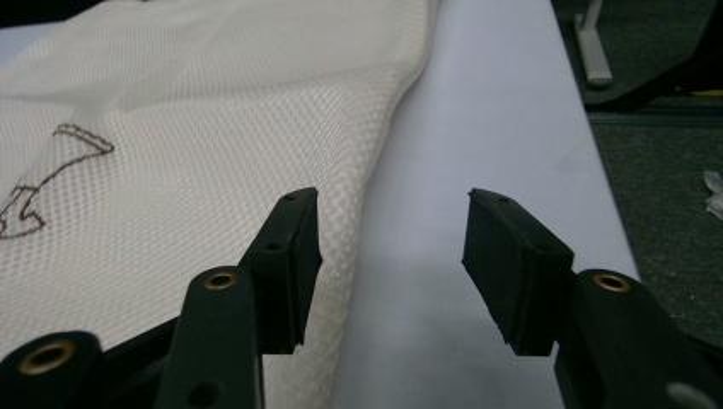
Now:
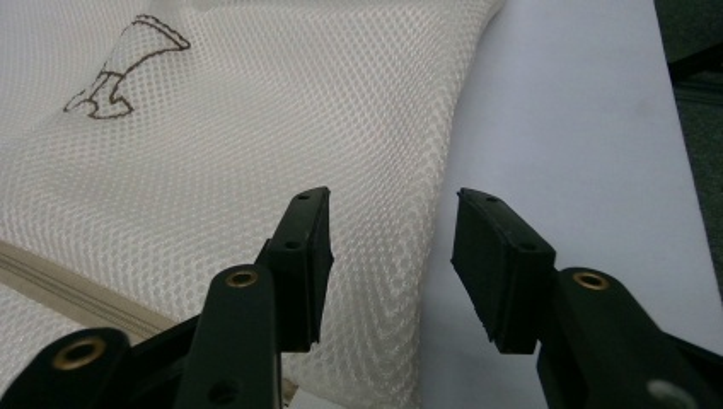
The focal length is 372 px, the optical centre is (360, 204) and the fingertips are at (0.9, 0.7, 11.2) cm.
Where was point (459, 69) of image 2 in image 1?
[366, 143]
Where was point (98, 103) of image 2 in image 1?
[6, 221]
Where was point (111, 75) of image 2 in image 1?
[24, 190]
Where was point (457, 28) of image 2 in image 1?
[360, 107]
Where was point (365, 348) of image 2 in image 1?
out of view
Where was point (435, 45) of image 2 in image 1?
[340, 125]
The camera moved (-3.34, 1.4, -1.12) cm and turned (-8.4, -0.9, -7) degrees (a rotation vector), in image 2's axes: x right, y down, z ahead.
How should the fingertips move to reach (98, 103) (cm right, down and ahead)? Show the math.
Same point in image 1: (6, 221)
Lens distortion: small
Without the rotation = (6, 221) rotated by (8.4, 0.9, 7) degrees = (17, 124)
Disparity in x = 17 − 98 = -81 px
Pixels from centre = 17 − 360 = -343 px
Depth = (focal length × move right − pixels from centre × move ahead) / disparity = (372 × (-3.34) − (-343) × (-1.12)) / (-81) = (-1242.48 − 384.16) / (-81) = -1626.64 / (-81) = 20.1 cm
Right of the camera ≈ -14.4 cm
Down from the camera ≈ -5.5 cm
From the fingertips = (right, down, depth) − fingertips = (-14.4, -5.5, 20.1) − (0.9, 0.7, 11.2) = (-15.3, -6.2, 8.9) cm
If I closed now, would that point be between the fingertips? no
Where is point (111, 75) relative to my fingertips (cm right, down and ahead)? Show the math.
Same point in image 1: (24, 190)
Lens distortion: small
Without the rotation = (24, 190) rotated by (8.4, 0.9, 7) degrees = (34, 94)
Disparity in x = 34 − 111 = -77 px
Pixels from centre = 34 − 360 = -326 px
Depth = (focal length × move right − pixels from centre × move ahead) / disparity = (372 × (-3.34) − (-326) × (-1.12)) / (-77) = (-1242.48 − 365.12) / (-77) = -1607.6 / (-77) = 20.9 cm
Right of the camera ≈ -14.2 cm
Down from the camera ≈ -7.3 cm
From the fingertips = (right, down, depth) − fingertips = (-14.2, -7.3, 20.9) − (0.9, 0.7, 11.2) = (-15.1, -8.0, 9.7) cm
If I closed now, would that point be between the fingertips? no
